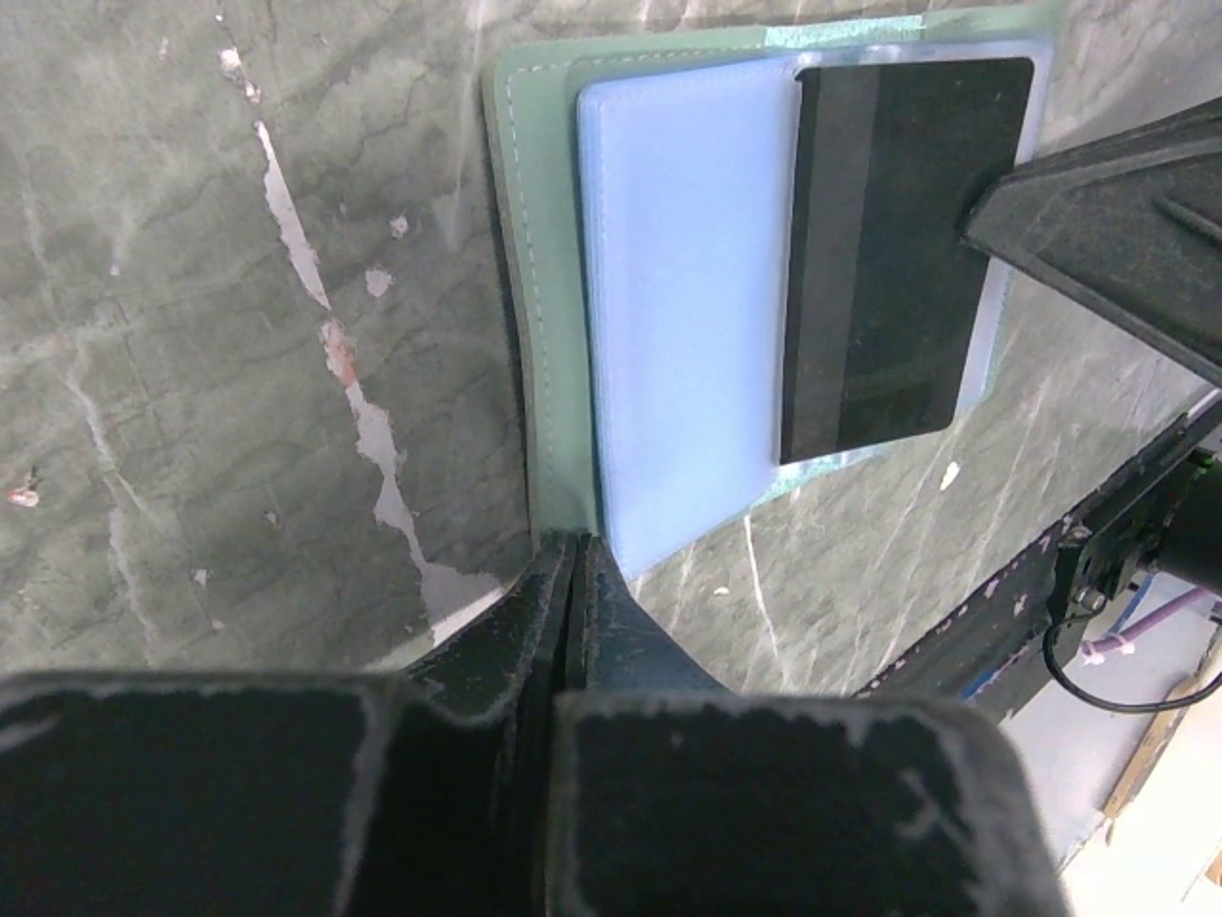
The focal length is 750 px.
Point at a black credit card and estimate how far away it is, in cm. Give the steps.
Position in the image: (888, 251)
Endpoints: (893, 439), (916, 63)
Size in the image = sqrt((916 - 893)^2 + (439 - 63)^2) = 377 px
Physical size: about 8.6 cm
Distance = focal length * physical size / size in the image = 750 * 8.6 / 377 = 17.1 cm
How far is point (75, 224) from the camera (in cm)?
8.8
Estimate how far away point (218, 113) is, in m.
0.092
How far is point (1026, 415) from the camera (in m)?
0.266
